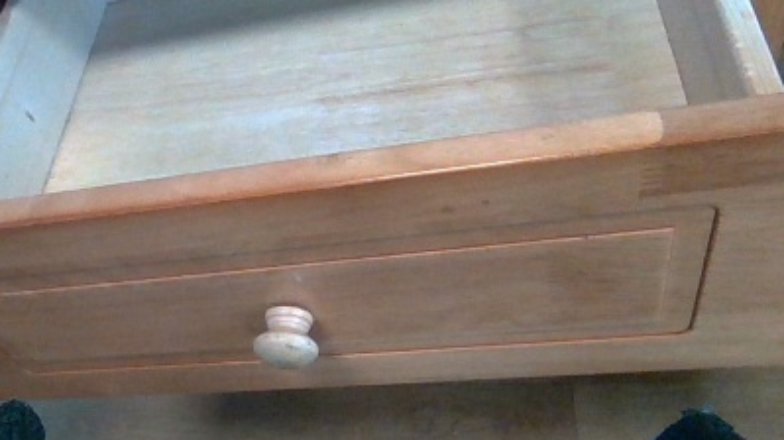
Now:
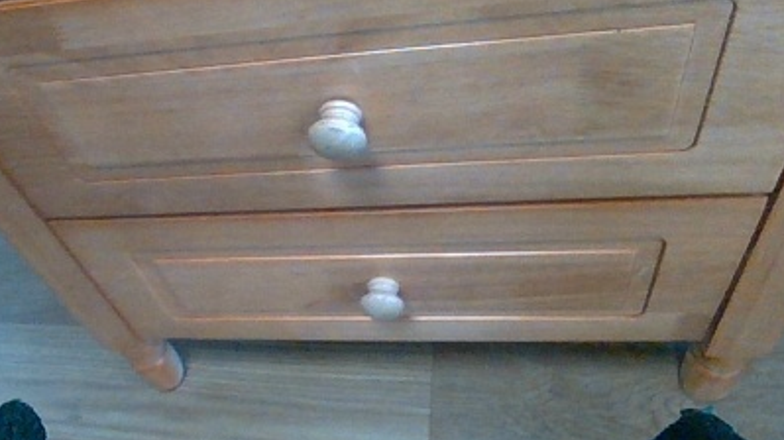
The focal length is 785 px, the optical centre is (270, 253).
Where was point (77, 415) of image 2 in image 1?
hidden
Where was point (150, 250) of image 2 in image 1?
hidden
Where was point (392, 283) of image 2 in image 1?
hidden
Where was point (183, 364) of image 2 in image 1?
hidden
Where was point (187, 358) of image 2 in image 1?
hidden
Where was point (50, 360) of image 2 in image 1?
hidden
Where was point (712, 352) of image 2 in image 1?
hidden
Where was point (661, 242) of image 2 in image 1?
hidden
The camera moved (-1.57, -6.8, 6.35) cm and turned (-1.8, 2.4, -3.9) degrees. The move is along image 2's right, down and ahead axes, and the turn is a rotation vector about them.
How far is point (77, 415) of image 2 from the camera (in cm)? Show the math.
In image 1: hidden, so can't triangulate
Depth ≈ 68.5 cm
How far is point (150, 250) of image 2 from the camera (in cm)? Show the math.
In image 1: hidden, so can't triangulate
Depth ≈ 46.6 cm
